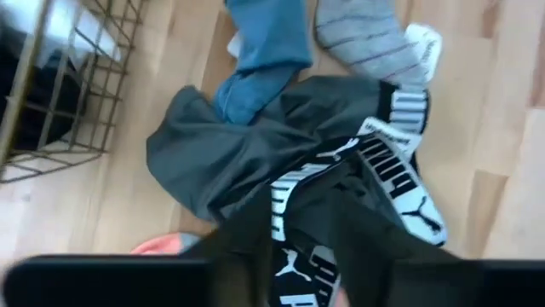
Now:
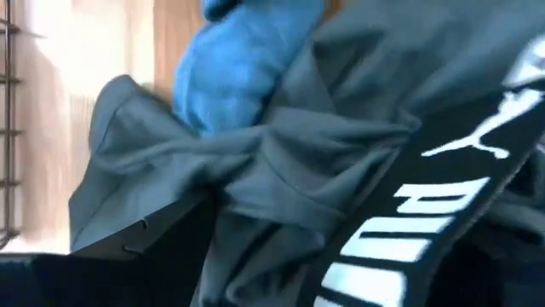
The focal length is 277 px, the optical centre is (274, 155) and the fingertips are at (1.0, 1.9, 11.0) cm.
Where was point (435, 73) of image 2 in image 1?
[330, 118]
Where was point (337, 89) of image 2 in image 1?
[288, 115]
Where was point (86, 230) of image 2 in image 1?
[154, 157]
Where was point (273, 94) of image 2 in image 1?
[260, 111]
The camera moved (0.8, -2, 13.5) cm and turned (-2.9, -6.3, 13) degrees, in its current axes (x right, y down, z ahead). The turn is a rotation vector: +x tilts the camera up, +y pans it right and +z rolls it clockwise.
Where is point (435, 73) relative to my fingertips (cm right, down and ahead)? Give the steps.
In image 1: (330, 118)
Lens distortion: small
Without the rotation = (330, 118) rotated by (2.9, 6.3, -13) degrees = (351, 87)
Shift in x = 351 - 435 = -84 px
Pixels from centre = 351 - 274 = 77 px
Depth = (focal length * move right - pixels from centre * move ahead) / shift = (277 * 0.8 - 77 * 13.5) / (-84) = (221.6 - 1039.5) / (-84) = -817.9 / (-84) = 9.7 cm
Right of the camera = (x - centre x) * depth / focal length = (435 - 274) * 9.7 / 277 = 5.6 cm
Down from the camera = (y - centre y) * depth / focal length = (73 - 155) * 9.7 / 277 = -2.9 cm
From the fingertips = (right, down, depth) - fingertips = (5.6, -2.9, 9.7) - (1.0, 1.9, 11.0) = (4.6, -4.8, -1.3) cm
Between the fingers? no
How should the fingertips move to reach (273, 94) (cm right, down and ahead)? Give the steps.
In image 1: (260, 111)
Lens distortion: small, but the parallax is too slight for a reliable depth
Depth by eye ≈ 10.5 cm
Right of the camera = (x - centre x) * depth / focal length = (273 - 274) * 10.5 / 277 = 0.0 cm
Down from the camera = (y - centre y) * depth / focal length = (94 - 155) * 10.5 / 277 = -2.3 cm
From the fingertips = (right, down, depth) - fingertips = (0.0, -2.3, 10.5) - (1.0, 1.9, 11.0) = (-1.0, -4.2, -0.5) cm
Between the fingers? no
